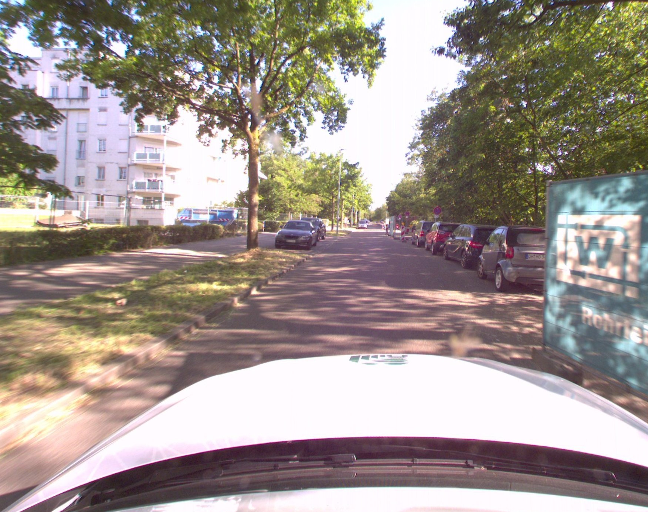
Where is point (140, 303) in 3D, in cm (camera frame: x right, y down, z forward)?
(-305, 76, 675)

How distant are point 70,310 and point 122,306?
2.12 feet

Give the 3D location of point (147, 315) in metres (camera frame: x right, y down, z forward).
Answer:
(-2.52, 0.83, 5.82)

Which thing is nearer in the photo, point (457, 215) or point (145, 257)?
point (145, 257)

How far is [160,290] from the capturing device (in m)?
7.57

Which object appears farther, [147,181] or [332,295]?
[147,181]

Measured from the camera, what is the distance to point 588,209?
10.2 feet

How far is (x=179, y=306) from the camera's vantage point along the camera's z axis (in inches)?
250

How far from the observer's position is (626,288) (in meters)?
2.78

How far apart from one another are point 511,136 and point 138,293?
18756 mm

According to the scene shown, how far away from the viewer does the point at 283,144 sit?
16.6 m

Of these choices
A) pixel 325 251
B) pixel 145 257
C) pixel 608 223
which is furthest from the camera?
pixel 325 251

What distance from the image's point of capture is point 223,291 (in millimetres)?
7669

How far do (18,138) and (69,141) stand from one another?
1244 inches

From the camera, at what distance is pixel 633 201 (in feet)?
8.73

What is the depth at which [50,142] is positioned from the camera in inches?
1590

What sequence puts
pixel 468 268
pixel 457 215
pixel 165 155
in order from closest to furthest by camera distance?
pixel 468 268
pixel 457 215
pixel 165 155

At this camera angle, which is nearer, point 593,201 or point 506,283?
point 593,201

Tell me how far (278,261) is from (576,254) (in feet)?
32.1

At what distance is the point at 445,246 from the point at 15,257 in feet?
44.6

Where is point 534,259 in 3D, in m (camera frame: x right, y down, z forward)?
(4.51, 0.09, 7.13)

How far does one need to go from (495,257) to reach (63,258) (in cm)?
1230

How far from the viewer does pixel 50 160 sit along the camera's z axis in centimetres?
1045
